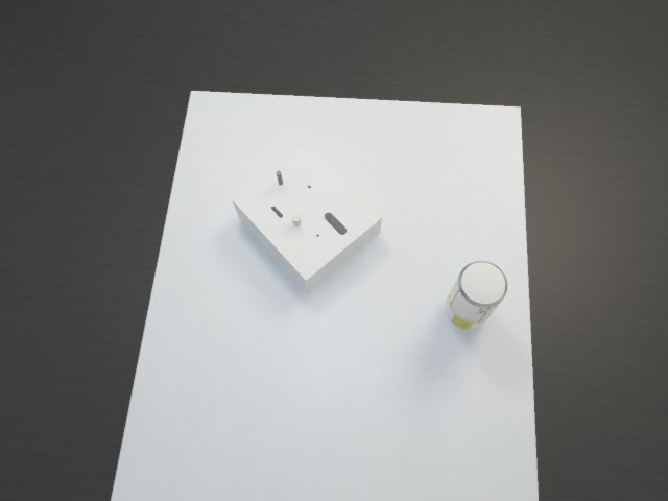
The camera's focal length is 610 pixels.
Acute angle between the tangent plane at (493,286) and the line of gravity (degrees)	90 degrees
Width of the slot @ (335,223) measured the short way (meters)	0.014 m
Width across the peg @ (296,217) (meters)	0.012 m
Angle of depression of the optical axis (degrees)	68 degrees
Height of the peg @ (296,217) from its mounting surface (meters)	0.020 m
